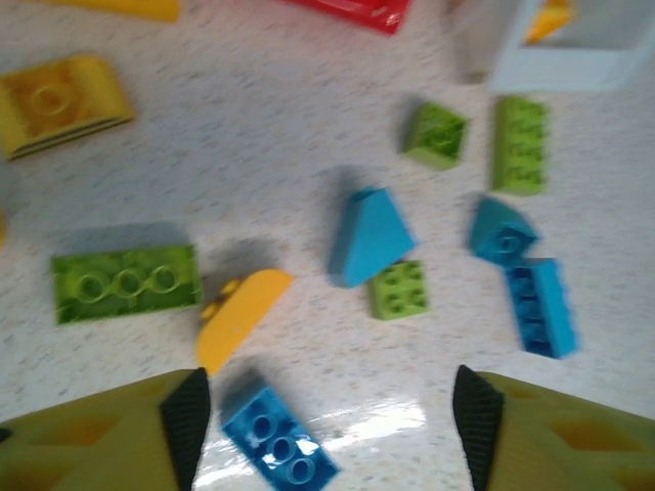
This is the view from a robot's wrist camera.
After swapping the green brick @ x=126, y=283 with the yellow-orange wedge, is the green brick @ x=126, y=283 on the left or right side of the yellow-orange wedge, as seen by the camera? Return JSON.
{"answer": "right"}
If we cropped this photo down to only its left half, would the green brick @ x=126, y=283 still be in it? Return JSON.
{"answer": "yes"}
Turn the image a quarter turn anticlockwise: which of the blue brick @ x=278, y=450 or the yellow-orange wedge is then nearer the right-hand edge? Return JSON.
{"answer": "the blue brick"}
Suppose the gripper picks items starting from the bottom of the frame and working up. Which of the green brick @ x=126, y=283 or the blue brick @ x=278, y=450 does it pick second? Return JSON.
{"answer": "the green brick"}
